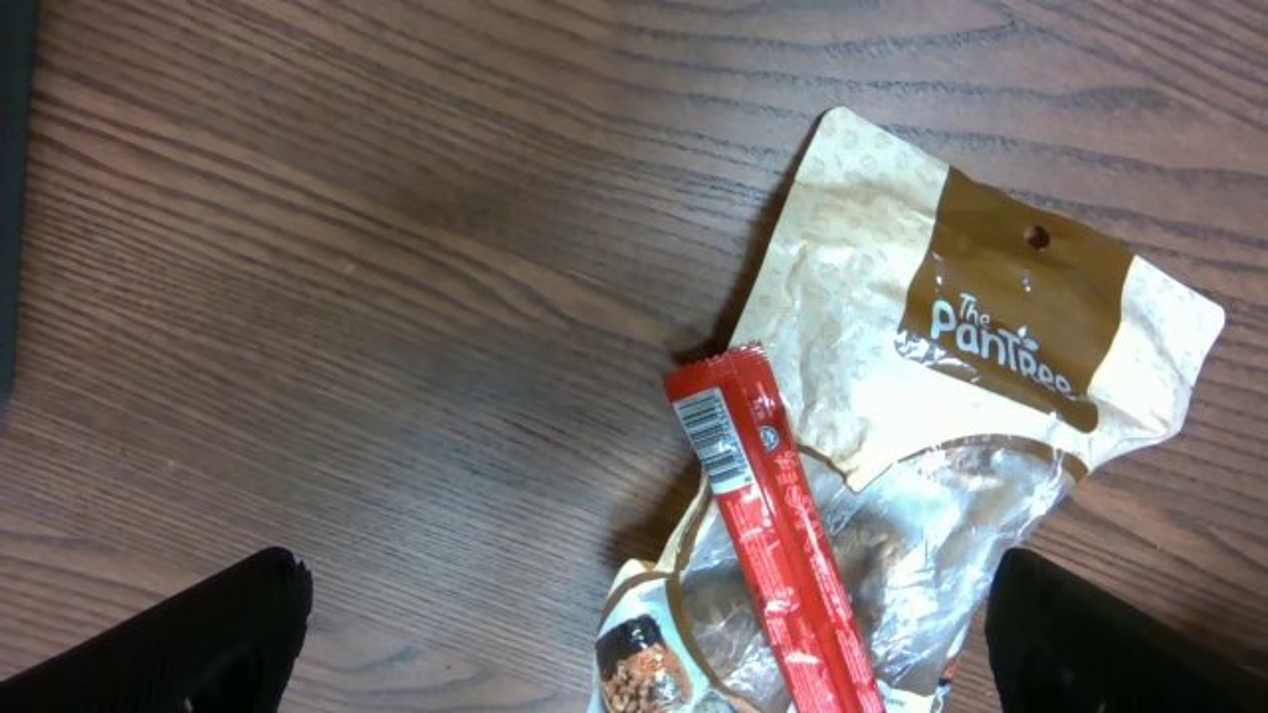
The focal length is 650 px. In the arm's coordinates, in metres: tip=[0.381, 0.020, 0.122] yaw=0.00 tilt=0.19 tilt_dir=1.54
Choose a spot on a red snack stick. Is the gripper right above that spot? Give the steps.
Red snack stick: pixel (724, 393)
Spot straight below the gripper: (631, 358)
Error right in the picture ≈ 0.029 m
Error up in the picture ≈ -0.005 m
Picture right, in the arm's axes = (cos(yaw), sin(yaw)) = (cos(0.00), sin(0.00)) = (1.000, 0.000)
Picture up, in the arm's axes = (-sin(yaw), cos(yaw)) = (0.000, 1.000)
Move = error right · picture right + error up · picture up = 0.029 · (1.000, 0.000) + (-0.005) · (0.000, 1.000) = (0.029, -0.005) m
New position = tip + move = (0.381, 0.020) + (0.029, -0.005) = (0.410, 0.015) m
Distance to move = √(0.029² + (-0.005)²) = 0.029 m
Lined up (within 0.02 m)? 0.029 ≥ 0.02, so no
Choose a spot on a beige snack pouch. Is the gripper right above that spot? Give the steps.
Beige snack pouch: pixel (987, 347)
Spot straight below the gripper: (631, 358)
Error right in the picture ≈ 0.108 m
Error up in the picture ≈ 0.011 m
Picture right, in the arm's axes = (cos(yaw), sin(yaw)) = (cos(0.00), sin(0.00)) = (1.000, 0.000)
Picture up, in the arm's axes = (-sin(yaw), cos(yaw)) = (0.000, 1.000)
Move = error right · picture right + error up · picture up = 0.108 · (1.000, 0.000) + 0.011 · (0.000, 1.000) = (0.108, 0.011) m
New position = tip + move = (0.381, 0.020) + (0.108, 0.011) = (0.489, 0.031) m
Distance to move = √(0.108² + 0.011²) = 0.109 m
Lined up (within 0.02 m)? 0.109 ≥ 0.02, so no
